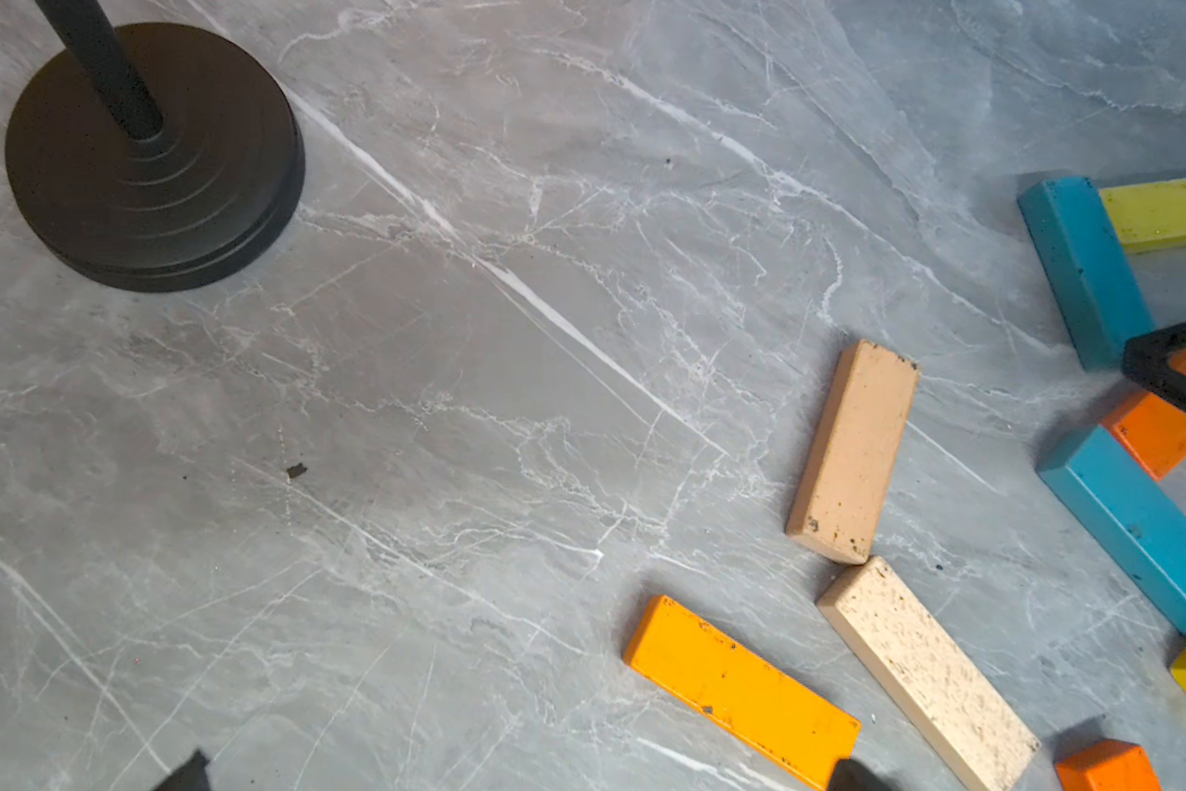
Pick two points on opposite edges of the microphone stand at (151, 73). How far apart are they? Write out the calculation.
True size: about 9.3 cm
Edge pixels: (16, 103), (247, 53)
Apparent size = sqrt((247 - 16)^2 + (103 - 53)^2) = 236 px
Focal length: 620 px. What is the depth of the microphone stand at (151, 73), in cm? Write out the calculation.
Depth = focal length * true size / apparent size = 620 * 9.3 / 236 = 24.4 cm
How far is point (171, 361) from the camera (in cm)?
24.9
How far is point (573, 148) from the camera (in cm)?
29.5
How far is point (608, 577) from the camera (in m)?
0.247
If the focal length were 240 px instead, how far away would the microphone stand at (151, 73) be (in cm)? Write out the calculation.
Depth = focal length * true size / apparent size = 240 * 9.3 / 236 = 9.5 cm
